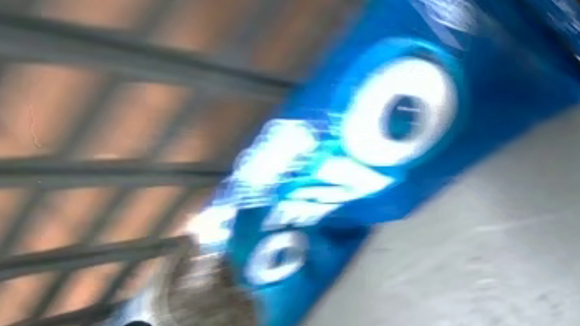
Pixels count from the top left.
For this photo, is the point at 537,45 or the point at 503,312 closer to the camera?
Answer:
The point at 537,45
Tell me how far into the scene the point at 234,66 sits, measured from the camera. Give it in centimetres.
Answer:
Roughly 13.0 centimeters
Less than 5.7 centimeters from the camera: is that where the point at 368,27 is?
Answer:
No
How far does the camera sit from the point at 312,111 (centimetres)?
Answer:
Roughly 13.5 centimeters
